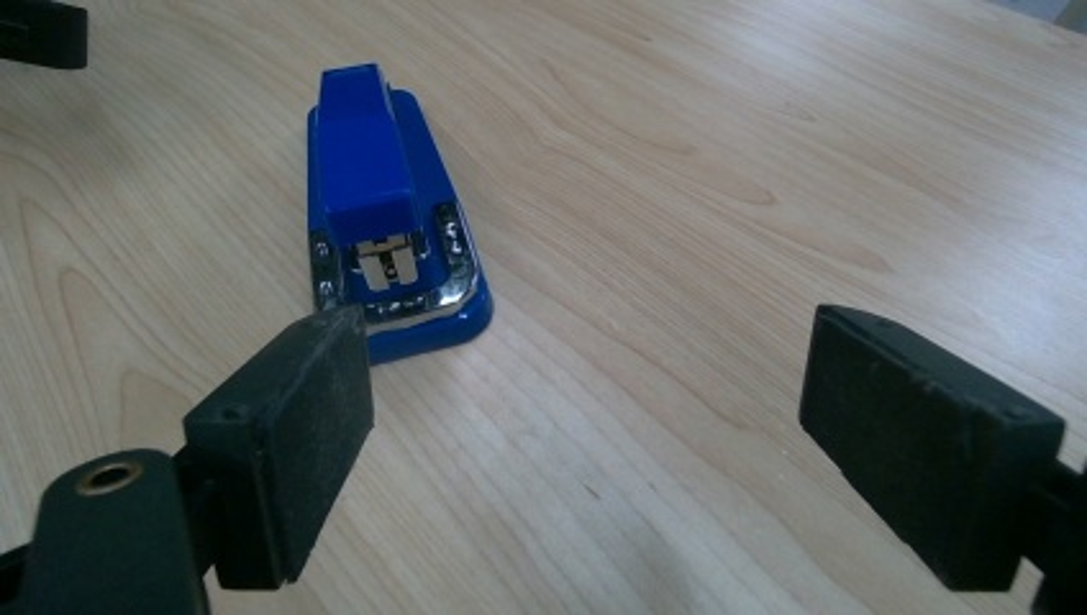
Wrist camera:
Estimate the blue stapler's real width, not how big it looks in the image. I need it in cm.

~5.3 centimetres

